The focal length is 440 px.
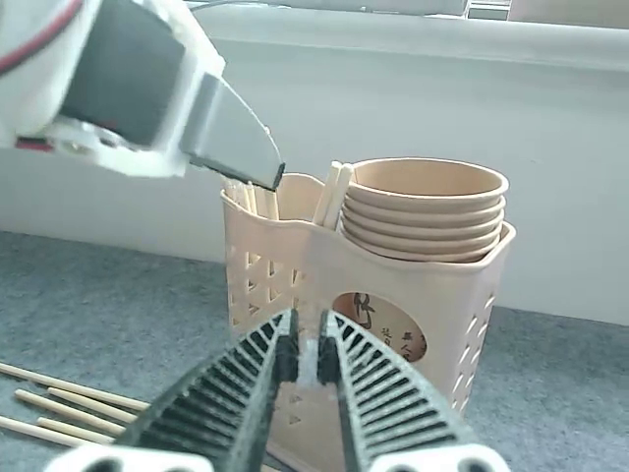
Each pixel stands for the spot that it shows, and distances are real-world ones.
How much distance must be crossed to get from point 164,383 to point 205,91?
26.3cm

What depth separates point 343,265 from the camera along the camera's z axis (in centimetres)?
20.2

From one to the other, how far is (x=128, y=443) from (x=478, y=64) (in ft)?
1.35

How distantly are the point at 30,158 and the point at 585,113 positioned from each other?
0.61 meters

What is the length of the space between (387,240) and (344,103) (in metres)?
0.29

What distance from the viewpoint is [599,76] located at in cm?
38.3

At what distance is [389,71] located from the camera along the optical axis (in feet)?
1.37

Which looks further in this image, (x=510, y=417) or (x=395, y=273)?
(x=510, y=417)

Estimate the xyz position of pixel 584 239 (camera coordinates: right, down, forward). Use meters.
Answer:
(0.253, 0.003, 0.435)

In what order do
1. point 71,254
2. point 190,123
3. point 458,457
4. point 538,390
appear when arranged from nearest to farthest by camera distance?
point 458,457 < point 190,123 < point 538,390 < point 71,254

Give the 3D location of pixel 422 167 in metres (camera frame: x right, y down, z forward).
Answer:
(0.051, -0.036, 0.235)

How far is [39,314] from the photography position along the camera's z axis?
0.40 metres

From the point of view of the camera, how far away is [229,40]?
44.1 cm

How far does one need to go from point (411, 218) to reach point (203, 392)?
0.356ft

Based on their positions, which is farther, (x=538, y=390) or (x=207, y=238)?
(x=207, y=238)

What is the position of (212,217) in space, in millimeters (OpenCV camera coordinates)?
(-131, -22, 516)

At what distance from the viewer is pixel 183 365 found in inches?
13.87

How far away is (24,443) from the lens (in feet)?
0.88

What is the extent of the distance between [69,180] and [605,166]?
58.4 centimetres

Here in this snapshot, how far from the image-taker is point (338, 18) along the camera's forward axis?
0.39 m

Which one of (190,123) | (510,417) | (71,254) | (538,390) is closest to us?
(190,123)

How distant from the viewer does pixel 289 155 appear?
0.47m

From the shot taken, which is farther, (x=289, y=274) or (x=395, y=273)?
(x=289, y=274)
